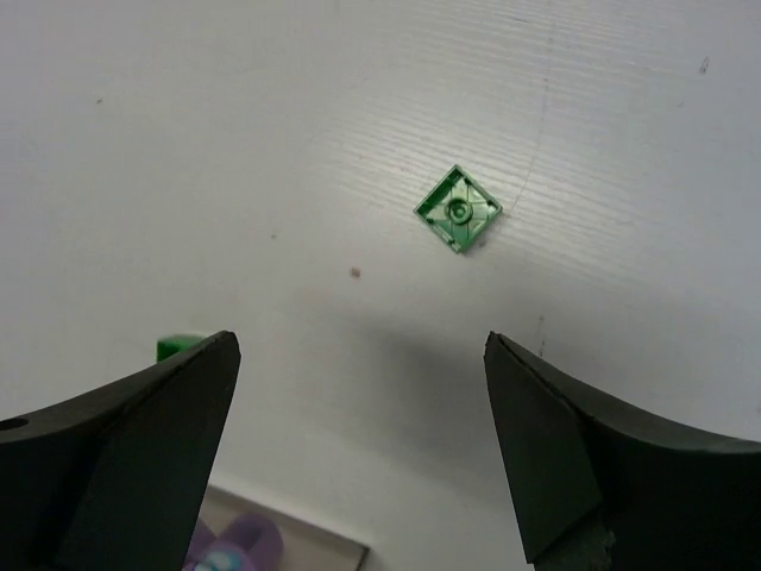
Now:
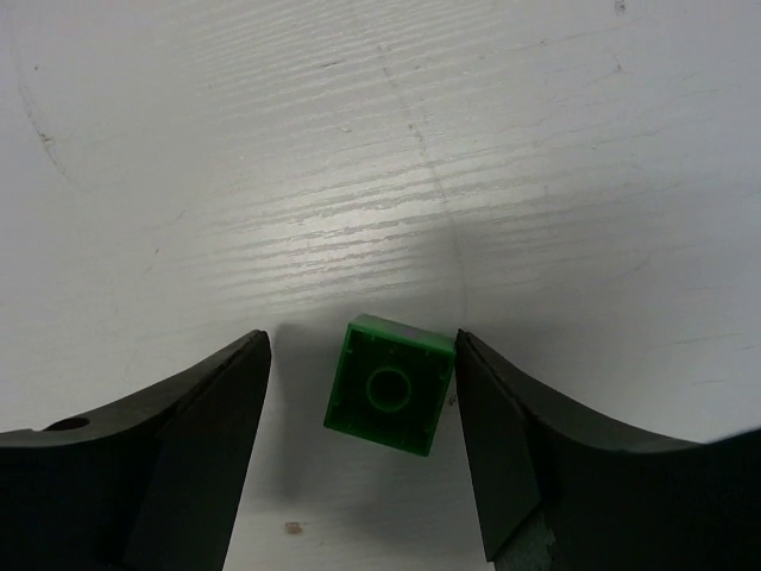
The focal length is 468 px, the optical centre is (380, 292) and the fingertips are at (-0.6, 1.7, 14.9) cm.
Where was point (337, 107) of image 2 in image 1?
[510, 48]
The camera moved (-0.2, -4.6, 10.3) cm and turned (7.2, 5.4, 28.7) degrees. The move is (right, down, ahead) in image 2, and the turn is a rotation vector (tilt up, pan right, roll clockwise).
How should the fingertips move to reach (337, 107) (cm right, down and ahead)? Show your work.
In image 1: (510, 48)
Lens distortion: small, but the parallax is too slight for a reliable depth
Depth by eye ≈ 14.8 cm
Right of the camera = (x − centre x) × depth ÷ focal length = (337 − 380) × 14.8 ÷ 468 = -1.4 cm
Down from the camera = (y − centre y) × depth ÷ focal length = (107 − 292) × 14.8 ÷ 468 = -5.9 cm
Offset = (right, down, depth) − fingertips = (-1.4, -5.9, 14.8) − (-0.6, 1.7, 14.9) = (-0.8, -7.6, -0.1) cm
Between the fingers? no
